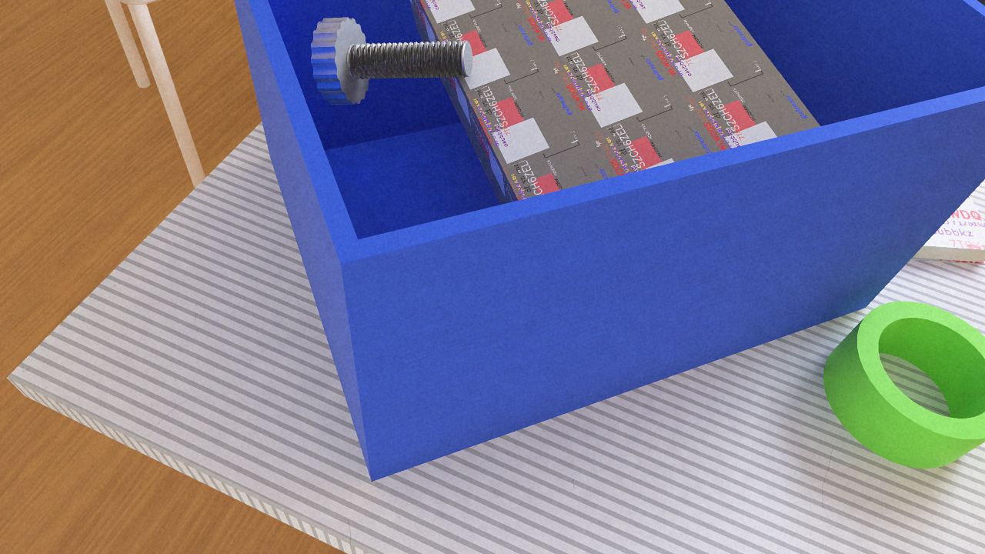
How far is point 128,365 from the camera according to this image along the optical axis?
458 mm

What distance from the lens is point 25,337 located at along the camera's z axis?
1228 mm

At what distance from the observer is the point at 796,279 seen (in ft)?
1.435

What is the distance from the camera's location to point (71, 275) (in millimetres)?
1314

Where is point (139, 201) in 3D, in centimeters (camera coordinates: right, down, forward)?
(-73.6, -15.8, 143.8)

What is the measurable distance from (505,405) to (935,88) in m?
0.335

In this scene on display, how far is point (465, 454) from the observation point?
0.441 m

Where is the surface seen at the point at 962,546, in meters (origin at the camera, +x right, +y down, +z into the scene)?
(0.296, 0.170, 0.434)

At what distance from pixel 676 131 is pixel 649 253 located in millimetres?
74

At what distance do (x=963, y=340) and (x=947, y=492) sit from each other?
0.103 m

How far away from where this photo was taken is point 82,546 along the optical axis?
1.031m

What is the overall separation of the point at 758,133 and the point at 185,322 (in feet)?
1.272

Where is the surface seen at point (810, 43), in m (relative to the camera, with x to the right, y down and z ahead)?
(0.238, -0.175, 0.515)

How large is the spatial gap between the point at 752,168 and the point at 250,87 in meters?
1.598

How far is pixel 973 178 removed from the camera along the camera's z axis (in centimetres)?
42.1

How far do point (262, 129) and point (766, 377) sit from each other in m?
0.458

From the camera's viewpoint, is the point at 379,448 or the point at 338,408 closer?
the point at 379,448

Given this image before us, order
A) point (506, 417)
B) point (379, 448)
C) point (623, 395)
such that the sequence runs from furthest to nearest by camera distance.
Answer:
point (623, 395) > point (506, 417) > point (379, 448)

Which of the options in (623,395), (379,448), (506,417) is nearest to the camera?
(379,448)

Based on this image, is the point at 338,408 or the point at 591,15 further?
the point at 338,408

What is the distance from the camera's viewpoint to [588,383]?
0.438 metres

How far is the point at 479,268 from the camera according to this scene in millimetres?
288
